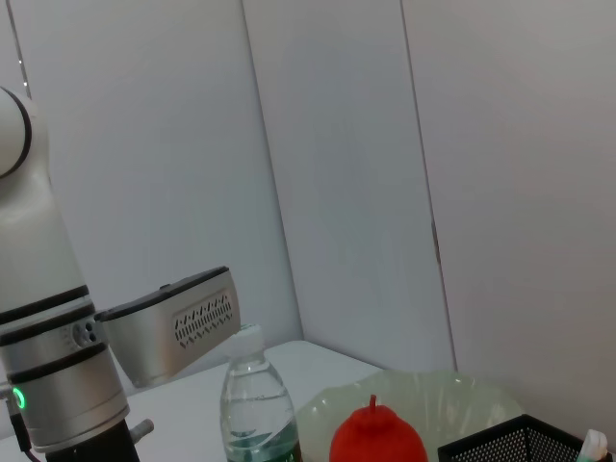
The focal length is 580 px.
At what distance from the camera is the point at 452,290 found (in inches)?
25.72

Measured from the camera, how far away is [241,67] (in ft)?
3.149

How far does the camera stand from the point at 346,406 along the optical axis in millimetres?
609

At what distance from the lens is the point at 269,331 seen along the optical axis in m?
1.010

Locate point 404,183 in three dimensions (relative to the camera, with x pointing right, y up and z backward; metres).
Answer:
(0.106, 0.058, -0.684)

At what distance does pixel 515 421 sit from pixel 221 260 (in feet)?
2.118

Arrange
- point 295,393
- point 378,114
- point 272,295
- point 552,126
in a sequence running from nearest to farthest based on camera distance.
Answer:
point 552,126, point 378,114, point 295,393, point 272,295

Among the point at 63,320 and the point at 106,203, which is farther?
the point at 106,203

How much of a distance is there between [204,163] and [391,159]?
1.189 ft

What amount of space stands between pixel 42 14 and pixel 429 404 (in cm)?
71.6

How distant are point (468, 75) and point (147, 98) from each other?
51.7cm

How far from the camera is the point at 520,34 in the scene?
0.502 m

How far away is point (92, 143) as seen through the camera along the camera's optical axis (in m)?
0.852

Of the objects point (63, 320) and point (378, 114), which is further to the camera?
point (378, 114)

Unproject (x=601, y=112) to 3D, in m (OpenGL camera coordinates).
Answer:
(0.221, 0.093, -0.455)

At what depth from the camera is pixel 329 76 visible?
77.4cm

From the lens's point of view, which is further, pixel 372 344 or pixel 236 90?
pixel 236 90

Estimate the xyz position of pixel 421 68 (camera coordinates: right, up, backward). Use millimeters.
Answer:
(112, 173, -618)

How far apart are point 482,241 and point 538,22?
0.214 m

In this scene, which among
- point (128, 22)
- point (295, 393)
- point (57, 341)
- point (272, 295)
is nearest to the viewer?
point (57, 341)

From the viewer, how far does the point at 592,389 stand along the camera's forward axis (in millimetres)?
521

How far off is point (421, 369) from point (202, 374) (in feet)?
1.184

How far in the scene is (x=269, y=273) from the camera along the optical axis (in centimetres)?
100.5
